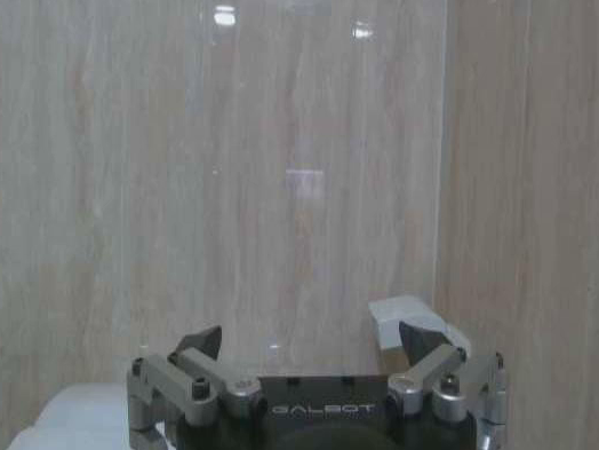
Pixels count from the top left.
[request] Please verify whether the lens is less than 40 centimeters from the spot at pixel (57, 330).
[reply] No
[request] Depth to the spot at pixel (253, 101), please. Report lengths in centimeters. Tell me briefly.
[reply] The estimated depth of the spot at pixel (253, 101) from the camera is 72.8 centimeters.
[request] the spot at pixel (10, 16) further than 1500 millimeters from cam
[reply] No
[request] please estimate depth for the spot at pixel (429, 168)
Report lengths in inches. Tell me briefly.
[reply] From the viewpoint of this photo, the spot at pixel (429, 168) is 29.6 inches away.
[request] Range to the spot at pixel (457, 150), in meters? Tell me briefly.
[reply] The spot at pixel (457, 150) is at a depth of 0.670 meters.
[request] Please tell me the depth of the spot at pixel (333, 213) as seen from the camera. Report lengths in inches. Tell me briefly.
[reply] The camera sees the spot at pixel (333, 213) at a depth of 28.9 inches.
